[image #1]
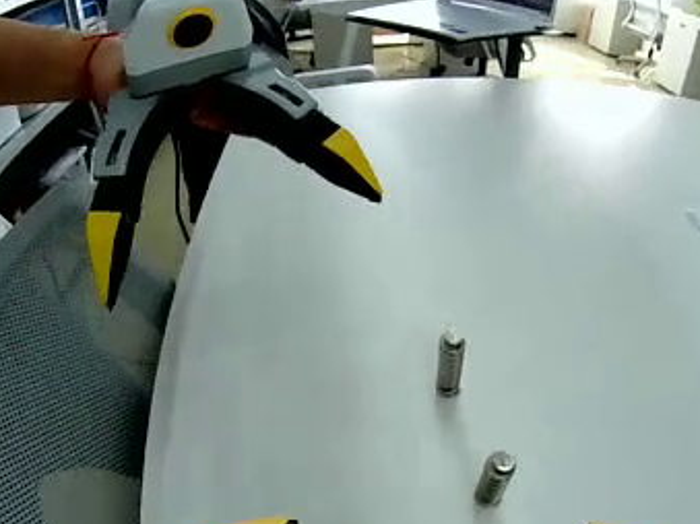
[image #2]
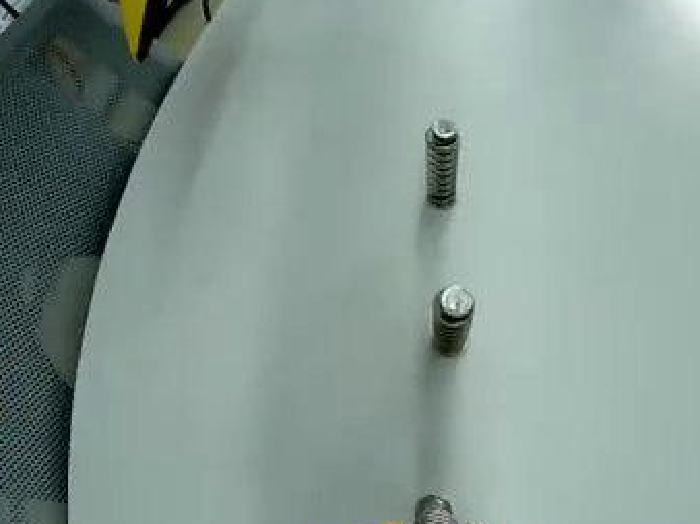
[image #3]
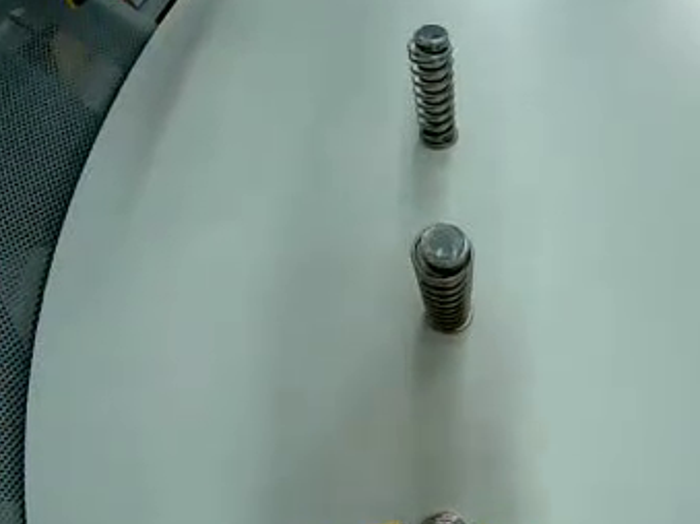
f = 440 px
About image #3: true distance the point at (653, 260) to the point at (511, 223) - 2.4 in
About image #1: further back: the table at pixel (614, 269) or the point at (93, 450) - the table at pixel (614, 269)
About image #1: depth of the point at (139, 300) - 14.7 in
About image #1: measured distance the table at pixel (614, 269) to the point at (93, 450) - 18.5 in
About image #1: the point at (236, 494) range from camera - 9.6 in
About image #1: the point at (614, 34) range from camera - 132.2 in
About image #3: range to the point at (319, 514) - 5.4 in
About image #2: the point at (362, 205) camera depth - 9.6 in
